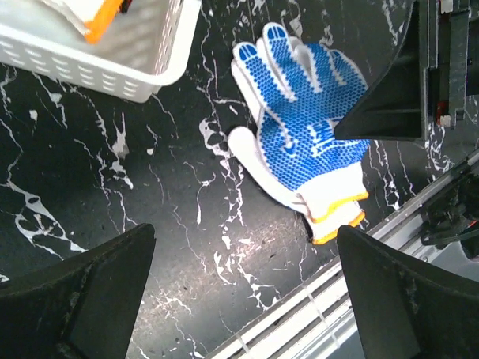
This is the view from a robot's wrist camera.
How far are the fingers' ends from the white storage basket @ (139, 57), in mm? About 201mm.
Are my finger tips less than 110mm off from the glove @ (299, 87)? no
